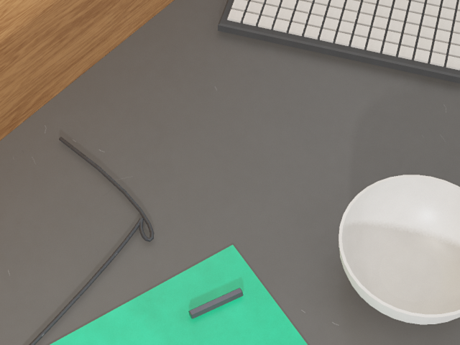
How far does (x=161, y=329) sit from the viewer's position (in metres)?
0.998

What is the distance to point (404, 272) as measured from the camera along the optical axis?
1039mm

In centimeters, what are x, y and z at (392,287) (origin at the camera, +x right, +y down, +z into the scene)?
(16.6, 11.7, 102.9)

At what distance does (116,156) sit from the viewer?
1119 mm

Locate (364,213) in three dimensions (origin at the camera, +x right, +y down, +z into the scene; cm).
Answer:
(13.8, 4.3, 103.9)

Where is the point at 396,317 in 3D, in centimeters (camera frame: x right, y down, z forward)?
(15.8, 13.7, 95.9)

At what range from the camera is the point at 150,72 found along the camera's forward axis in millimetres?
1190

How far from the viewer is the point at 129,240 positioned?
3.471ft

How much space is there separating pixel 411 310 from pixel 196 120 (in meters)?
0.327

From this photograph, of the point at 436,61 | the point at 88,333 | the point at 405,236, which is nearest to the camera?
the point at 88,333

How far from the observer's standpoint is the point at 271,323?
1.005 m

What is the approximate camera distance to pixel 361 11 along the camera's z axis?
1231 millimetres

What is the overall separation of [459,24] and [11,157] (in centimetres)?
55.3

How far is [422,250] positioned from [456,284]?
5.2 cm

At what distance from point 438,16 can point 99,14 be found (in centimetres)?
51.5

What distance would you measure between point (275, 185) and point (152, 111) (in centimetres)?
17.1

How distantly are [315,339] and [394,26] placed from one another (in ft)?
1.382

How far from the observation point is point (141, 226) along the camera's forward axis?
41.76 inches

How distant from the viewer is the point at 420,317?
0.943 m

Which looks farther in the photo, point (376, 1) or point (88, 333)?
point (376, 1)

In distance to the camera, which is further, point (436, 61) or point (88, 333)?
point (436, 61)

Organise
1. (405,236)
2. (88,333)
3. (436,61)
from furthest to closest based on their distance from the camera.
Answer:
(436,61)
(405,236)
(88,333)

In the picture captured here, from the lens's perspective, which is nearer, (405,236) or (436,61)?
(405,236)
